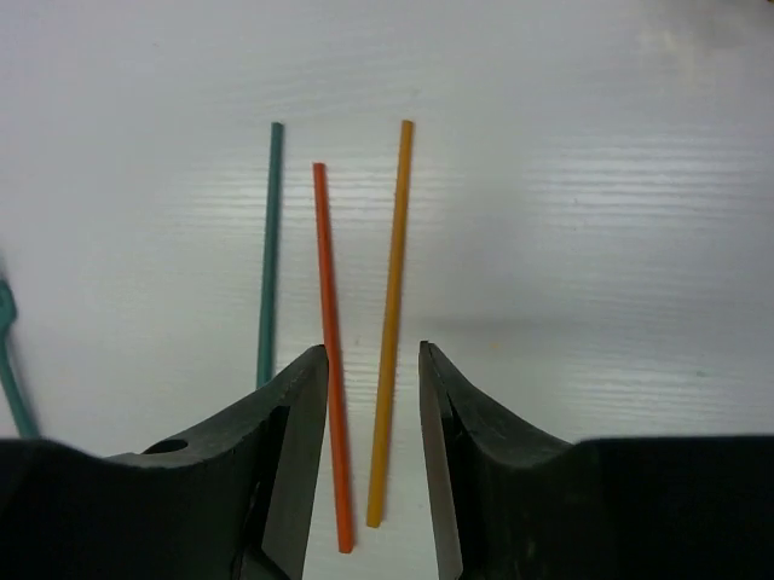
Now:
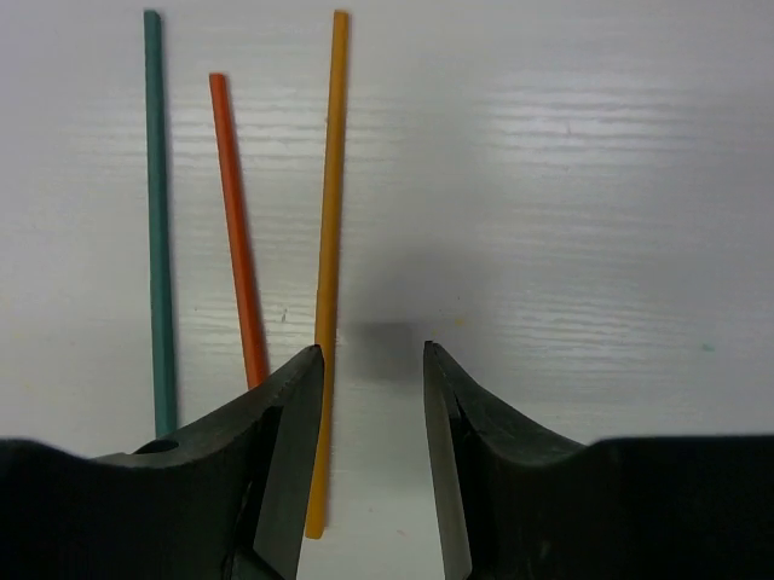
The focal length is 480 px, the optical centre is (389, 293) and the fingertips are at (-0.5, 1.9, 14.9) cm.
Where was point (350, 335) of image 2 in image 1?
[408, 357]
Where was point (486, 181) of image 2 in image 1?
[518, 238]
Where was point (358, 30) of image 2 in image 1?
[420, 133]
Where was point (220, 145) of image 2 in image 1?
[317, 211]
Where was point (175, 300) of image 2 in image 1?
[277, 324]
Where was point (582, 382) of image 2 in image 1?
[594, 400]
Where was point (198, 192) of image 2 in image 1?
[300, 246]
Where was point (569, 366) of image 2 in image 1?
[583, 386]
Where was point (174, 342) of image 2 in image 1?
[274, 358]
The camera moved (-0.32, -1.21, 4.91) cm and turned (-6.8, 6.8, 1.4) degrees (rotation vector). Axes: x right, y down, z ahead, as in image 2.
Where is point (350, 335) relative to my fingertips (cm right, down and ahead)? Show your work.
In image 1: (408, 357)
Lens distortion: small
Corrected for the turn = (408, 357) rotated by (6.8, -6.8, -1.4) degrees = (352, 300)
Disparity in y = 300 - 335 = -35 px
Pixels from centre = 300 - 293 = 7 px
Depth = (focal length * move down - pixels from centre * move ahead) / disparity = (480 * (-1.21) - 7 * 4.91) / (-35) = (-580.8 - 34.37) / (-35) = -615.17 / (-35) = 17.6 cm
Right of the camera = (x - centre x) * depth / focal length = (350 - 389) * 17.6 / 480 = -1.4 cm
Down from the camera = (y - centre y) * depth / focal length = (335 - 293) * 17.6 / 480 = 1.5 cm
From the fingertips = (right, down, depth) - fingertips = (-1.4, 1.5, 17.6) - (-0.5, 1.9, 14.9) = (-0.9, -0.4, 2.7) cm
Is that point where the fingertips would close? no
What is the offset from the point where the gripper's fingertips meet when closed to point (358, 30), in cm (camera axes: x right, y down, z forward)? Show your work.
In image 1: (420, 133)
Lens distortion: small
Corrected for the turn = (420, 133) rotated by (6.8, -6.8, -1.4) degrees = (358, 67)
Disparity in y = 67 - 30 = 37 px
Pixels from centre = 67 - 293 = -226 px
Depth = (focal length * move down - pixels from centre * move ahead) / disparity = (480 * (-1.21) - (-226) * 4.91) / 37 = (-580.8 - (-1109.66)) / 37 = 528.86 / 37 = 14.3 cm
Right of the camera = (x - centre x) * depth / focal length = (358 - 389) * 14.3 / 480 = -0.9 cm
Down from the camera = (y - centre y) * depth / focal length = (30 - 293) * 14.3 / 480 = -7.8 cm
From the fingertips = (right, down, depth) - fingertips = (-0.9, -7.8, 14.3) - (-0.5, 1.9, 14.9) = (-0.4, -9.7, -0.6) cm
Is that point where the fingertips would close? no
